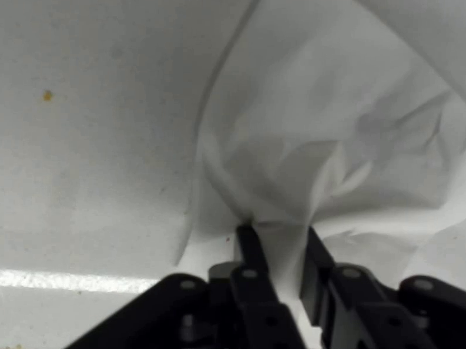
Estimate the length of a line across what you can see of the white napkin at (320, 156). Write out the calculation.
Real size ≈ 10.8 cm
Opposite edges: (211, 264), (421, 58)
Size in the image = √((421 - 211)² + (264 - 58)²) = 294 px
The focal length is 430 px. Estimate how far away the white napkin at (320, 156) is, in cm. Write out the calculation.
Distance from the camera = focal length × real size / size in the image = 430 × 10.8 / 294 = 15.8 cm
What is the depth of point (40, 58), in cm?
14.5
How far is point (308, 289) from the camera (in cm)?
14.7
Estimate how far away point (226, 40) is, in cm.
14.8
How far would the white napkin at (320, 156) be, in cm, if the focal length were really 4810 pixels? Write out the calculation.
Distance from the camera = focal length × real size / size in the image = 4810 × 10.8 / 294 = 176.7 cm
